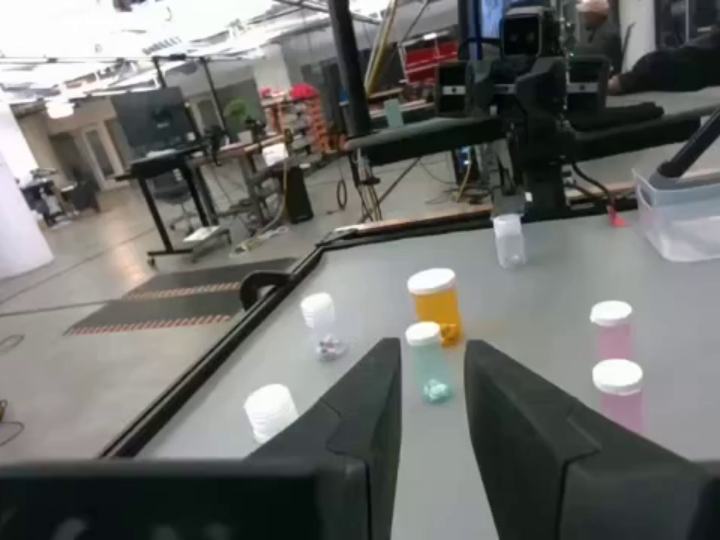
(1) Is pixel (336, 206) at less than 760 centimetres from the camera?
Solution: Yep.
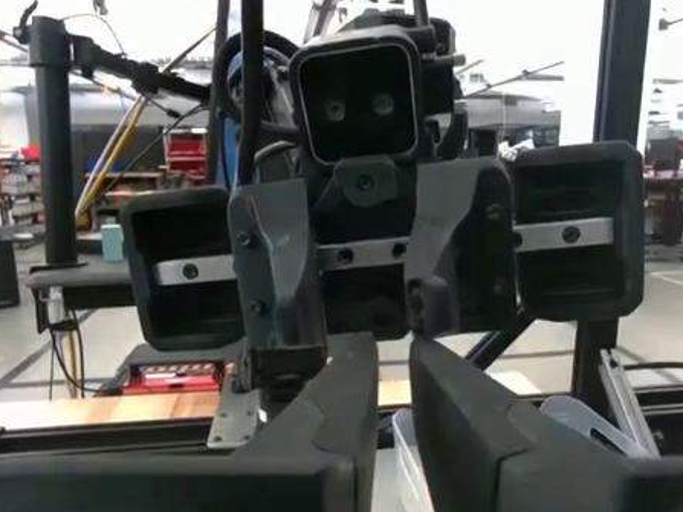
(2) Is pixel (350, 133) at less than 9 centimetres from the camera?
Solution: Nope.
